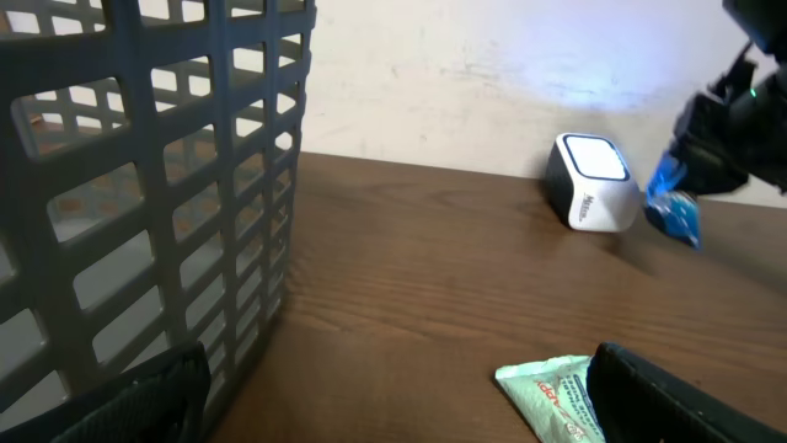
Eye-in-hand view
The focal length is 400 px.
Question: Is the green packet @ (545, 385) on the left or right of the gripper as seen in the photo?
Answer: With the gripper as reference, the green packet @ (545, 385) sits to the right.

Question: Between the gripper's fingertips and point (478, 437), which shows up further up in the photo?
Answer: The gripper's fingertips are further up in the photo.

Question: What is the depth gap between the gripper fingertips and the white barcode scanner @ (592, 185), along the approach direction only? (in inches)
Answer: To be level with the white barcode scanner @ (592, 185), the gripper must still advance 14.5 in.

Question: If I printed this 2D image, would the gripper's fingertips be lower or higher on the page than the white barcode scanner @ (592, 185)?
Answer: The gripper's fingertips are lower in the 2D image.

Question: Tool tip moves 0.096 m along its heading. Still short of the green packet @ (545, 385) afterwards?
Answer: yes

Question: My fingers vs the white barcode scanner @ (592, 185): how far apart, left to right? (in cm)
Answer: Lining my fingers up with the white barcode scanner @ (592, 185) takes a sideways move of 23.1 cm right.

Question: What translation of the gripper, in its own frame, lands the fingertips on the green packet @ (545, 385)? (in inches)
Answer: In the gripper's own frame, the offset from the fingertips to the green packet @ (545, 385) is 4.0 in right, 5.8 in down and 4.8 in forward.

